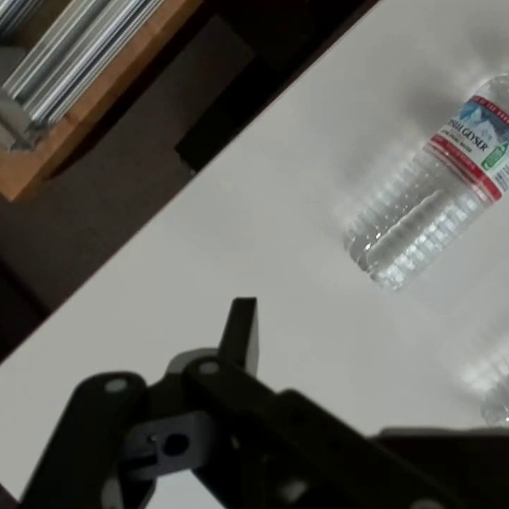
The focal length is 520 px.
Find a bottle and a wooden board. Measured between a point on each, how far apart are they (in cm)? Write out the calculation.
Bottle: at (486, 149), depth ≈ 33.9 cm
Wooden board: at (14, 172), depth ≈ 50.1 cm
Gap in the image plane ≈ 39.8 cm
Depth gap = 50.1 - 33.9 = 16.2 cm
Total distance = √(gap in the image plane² + depth gap²) = √(39.8² + 16.2²) = 43.0 cm
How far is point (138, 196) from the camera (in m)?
1.24
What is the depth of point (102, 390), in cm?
10.4
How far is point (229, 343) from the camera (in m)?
0.13
